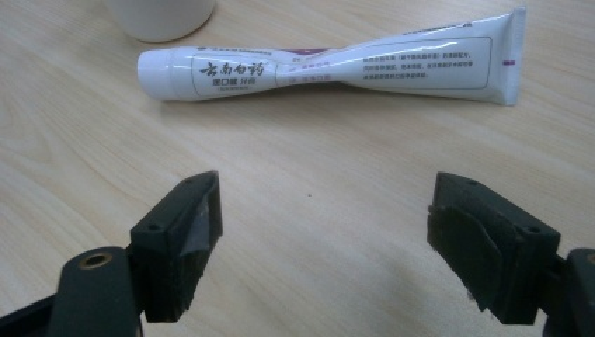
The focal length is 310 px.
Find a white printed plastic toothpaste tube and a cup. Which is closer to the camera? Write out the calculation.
White printed plastic toothpaste tube: pixel (455, 61), depth ~ 14.8 cm
Cup: pixel (153, 20), depth ~ 19.5 cm
Comparison: 14.8 < 19.5
Closer to the camera: white printed plastic toothpaste tube
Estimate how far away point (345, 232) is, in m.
0.134
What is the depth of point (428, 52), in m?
0.146
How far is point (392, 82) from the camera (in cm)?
15.3
